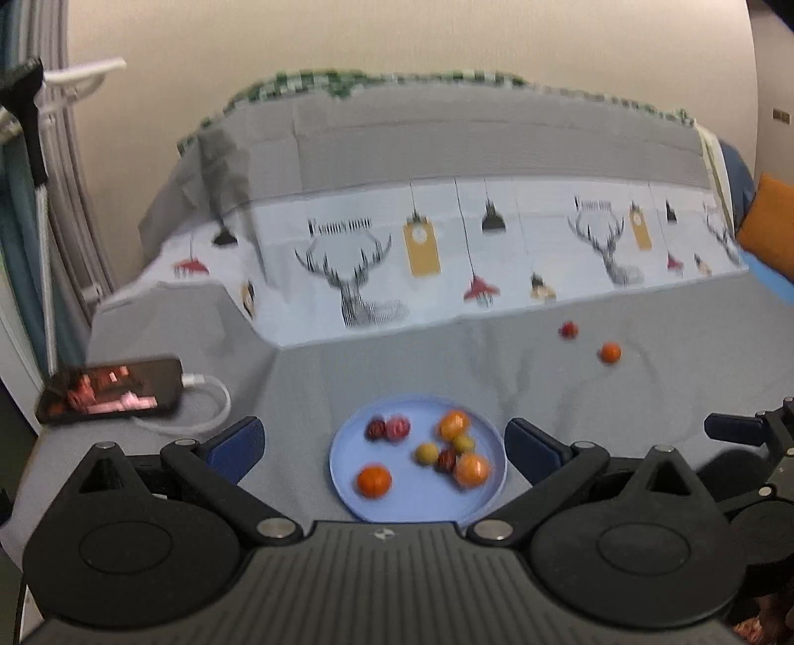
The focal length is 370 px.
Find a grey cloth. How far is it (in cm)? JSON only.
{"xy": [530, 377], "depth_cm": 53.5}
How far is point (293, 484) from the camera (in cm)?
38.6
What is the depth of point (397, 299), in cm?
72.5
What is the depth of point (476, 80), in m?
0.781
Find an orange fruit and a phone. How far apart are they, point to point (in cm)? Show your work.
Orange fruit: at (373, 480), depth ≈ 37.2 cm
Phone: at (128, 388), depth ≈ 28.9 cm
Gap in the image plane ≈ 25.7 cm
Depth gap = 37.2 − 28.9 = 8.3 cm
Distance = √(gap in the image plane² + depth gap²) = √(25.7² + 8.3²) = 27.0 cm
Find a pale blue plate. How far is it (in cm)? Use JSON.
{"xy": [423, 493], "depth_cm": 38.2}
